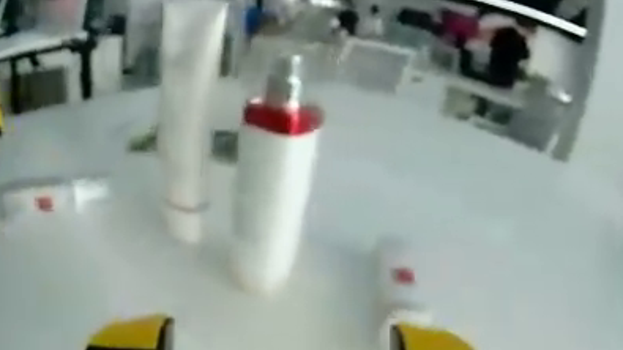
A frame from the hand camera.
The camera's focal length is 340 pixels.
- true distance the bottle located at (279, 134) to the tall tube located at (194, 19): 10 centimetres
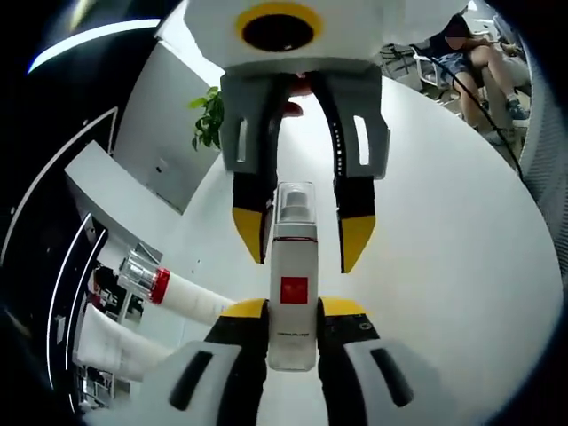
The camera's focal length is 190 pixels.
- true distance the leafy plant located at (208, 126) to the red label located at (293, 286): 84 centimetres
